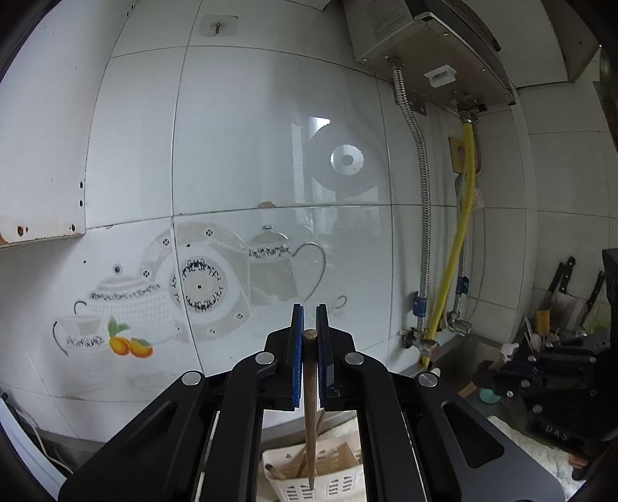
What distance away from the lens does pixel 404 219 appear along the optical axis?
1.317 feet

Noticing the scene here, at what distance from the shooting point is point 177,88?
8.54 inches

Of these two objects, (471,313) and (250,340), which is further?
(471,313)

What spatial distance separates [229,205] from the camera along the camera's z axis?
271 millimetres

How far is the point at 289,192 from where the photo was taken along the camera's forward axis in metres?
0.303

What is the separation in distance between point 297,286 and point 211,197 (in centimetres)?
16.3

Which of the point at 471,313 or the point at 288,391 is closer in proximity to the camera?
the point at 288,391

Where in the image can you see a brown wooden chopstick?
(309,405)

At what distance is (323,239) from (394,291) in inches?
7.03

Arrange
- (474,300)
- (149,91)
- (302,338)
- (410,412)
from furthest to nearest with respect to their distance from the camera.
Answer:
(474,300) > (149,91) > (302,338) > (410,412)

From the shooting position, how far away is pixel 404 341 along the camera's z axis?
0.431 m

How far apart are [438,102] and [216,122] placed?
0.451 metres

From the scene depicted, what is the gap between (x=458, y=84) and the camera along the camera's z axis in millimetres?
294

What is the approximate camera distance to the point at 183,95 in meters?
0.223

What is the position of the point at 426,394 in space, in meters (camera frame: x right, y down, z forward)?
(0.036, 0.045, 0.057)

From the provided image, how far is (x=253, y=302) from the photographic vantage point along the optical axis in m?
0.297

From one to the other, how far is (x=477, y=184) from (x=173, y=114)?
2.018 feet

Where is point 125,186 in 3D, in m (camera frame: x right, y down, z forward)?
(-0.218, -0.074, 0.209)

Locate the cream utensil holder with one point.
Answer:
(328, 479)
